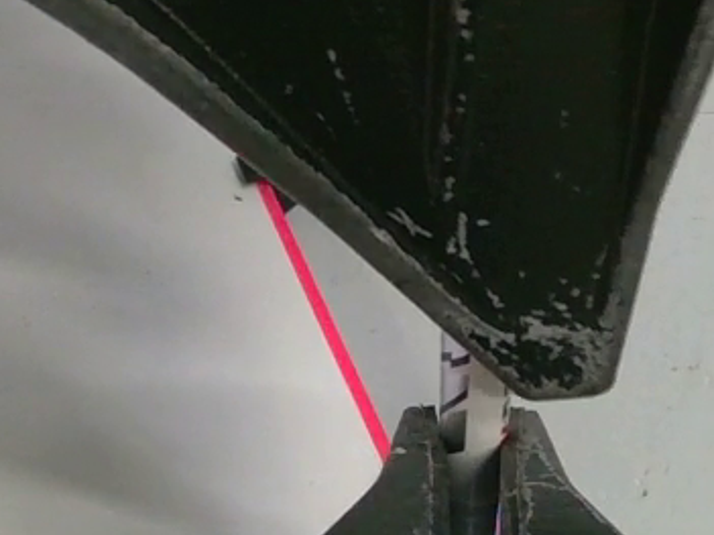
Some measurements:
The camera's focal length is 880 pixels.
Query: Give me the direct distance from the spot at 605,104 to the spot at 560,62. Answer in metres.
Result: 0.007 m.
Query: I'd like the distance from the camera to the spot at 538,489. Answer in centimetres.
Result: 9.9 cm.
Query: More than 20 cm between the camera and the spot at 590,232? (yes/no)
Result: No.
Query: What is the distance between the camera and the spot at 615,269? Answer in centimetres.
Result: 9.4 cm.
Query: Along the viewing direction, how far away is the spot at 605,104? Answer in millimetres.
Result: 84 mm.
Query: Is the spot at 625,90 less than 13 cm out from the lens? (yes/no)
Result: Yes.
